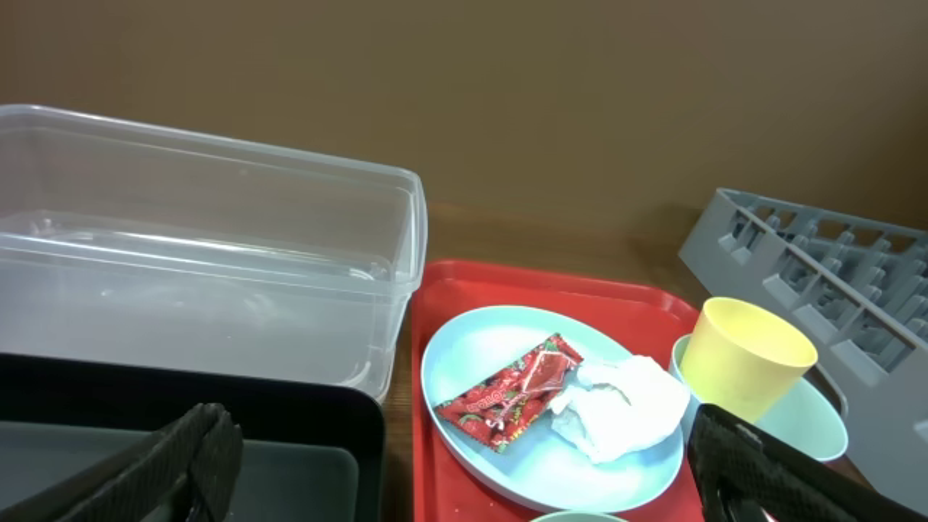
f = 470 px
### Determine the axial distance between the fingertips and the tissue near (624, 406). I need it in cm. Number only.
16.4

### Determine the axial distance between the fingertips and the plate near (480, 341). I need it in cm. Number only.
24.5

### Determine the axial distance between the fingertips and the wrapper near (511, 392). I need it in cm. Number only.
18.2

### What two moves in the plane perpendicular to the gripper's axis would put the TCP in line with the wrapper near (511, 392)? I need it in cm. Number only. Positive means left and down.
-3.2, 15.2

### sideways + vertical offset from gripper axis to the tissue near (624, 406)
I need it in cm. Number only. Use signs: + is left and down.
-10.4, 14.8

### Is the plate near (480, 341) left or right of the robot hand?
right

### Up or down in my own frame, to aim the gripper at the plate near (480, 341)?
down

